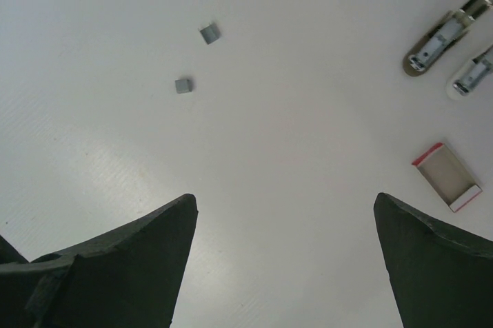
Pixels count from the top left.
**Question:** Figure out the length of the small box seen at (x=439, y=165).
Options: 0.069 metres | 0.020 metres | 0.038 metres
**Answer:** 0.069 metres

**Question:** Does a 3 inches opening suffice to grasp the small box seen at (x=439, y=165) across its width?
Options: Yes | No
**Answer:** Yes

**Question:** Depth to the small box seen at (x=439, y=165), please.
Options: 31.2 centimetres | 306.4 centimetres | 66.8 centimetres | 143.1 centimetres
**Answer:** 31.2 centimetres

